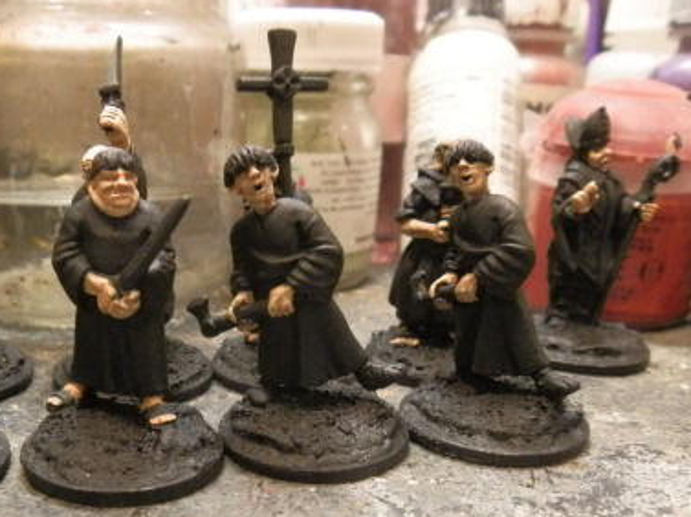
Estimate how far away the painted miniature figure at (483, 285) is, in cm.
10.4
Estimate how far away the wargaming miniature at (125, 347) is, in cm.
9.4
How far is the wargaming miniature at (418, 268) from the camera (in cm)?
13.0
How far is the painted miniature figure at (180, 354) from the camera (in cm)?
12.0
